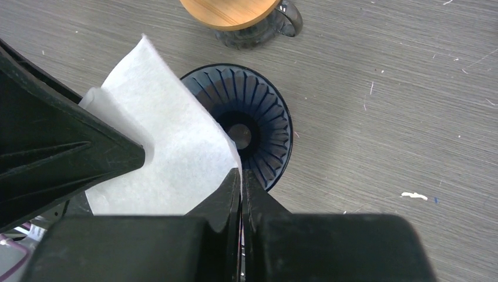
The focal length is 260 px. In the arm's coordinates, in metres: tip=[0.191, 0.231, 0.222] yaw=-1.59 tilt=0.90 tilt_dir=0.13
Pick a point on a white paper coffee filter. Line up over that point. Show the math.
White paper coffee filter: pixel (165, 152)
Where the gripper would land: (270, 158)
Offset right in the image ≈ -0.046 m
Offset up in the image ≈ 0.013 m
Image right, in the arm's axes = (cos(yaw), sin(yaw)) = (cos(-1.59), sin(-1.59)) = (-0.019, -1.000)
Image up, in the arm's axes = (-sin(yaw), cos(yaw)) = (1.000, -0.019)
Move = offset right * image right + offset up * image up = -0.046 * (-0.019, -1.000) + 0.013 * (1.000, -0.019) = (0.014, 0.046) m
New position = tip + move = (0.191, 0.231) + (0.014, 0.046) = (0.205, 0.277) m
Distance to move = sqrt(0.014^2 + 0.046^2) = 0.048 m
Lined up to begin with (within 0.02 m)? 0.048 >= 0.02, so no
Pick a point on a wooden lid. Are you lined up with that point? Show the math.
Wooden lid: pixel (232, 12)
Where the gripper would land: (270, 158)
Offset right in the image ≈ -0.028 m
Offset up in the image ≈ 0.151 m
Image right, in the arm's axes = (cos(yaw), sin(yaw)) = (cos(-1.59), sin(-1.59)) = (-0.019, -1.000)
Image up, in the arm's axes = (-sin(yaw), cos(yaw)) = (1.000, -0.019)
Move = offset right * image right + offset up * image up = -0.028 * (-0.019, -1.000) + 0.151 * (1.000, -0.019) = (0.152, 0.025) m
New position = tip + move = (0.191, 0.231) + (0.152, 0.025) = (0.343, 0.256) m
Distance to move = sqrt(0.152^2 + 0.025^2) = 0.154 m
Lined up (within 0.02 m)? 0.154 >= 0.02, so no
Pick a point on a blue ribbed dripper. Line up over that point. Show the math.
Blue ribbed dripper: pixel (259, 126)
Where the gripper would land: (270, 158)
Offset right in the image ≈ 0.002 m
Offset up in the image ≈ 0.034 m
Image right, in the arm's axes = (cos(yaw), sin(yaw)) = (cos(-1.59), sin(-1.59)) = (-0.019, -1.000)
Image up, in the arm's axes = (-sin(yaw), cos(yaw)) = (1.000, -0.019)
Move = offset right * image right + offset up * image up = 0.002 * (-0.019, -1.000) + 0.034 * (1.000, -0.019) = (0.034, -0.003) m
New position = tip + move = (0.191, 0.231) + (0.034, -0.003) = (0.225, 0.228) m
Distance to move = sqrt(0.034^2 + (-0.003)^2) = 0.034 m
Lined up to begin with (within 0.02 m)? 0.034 >= 0.02, so no
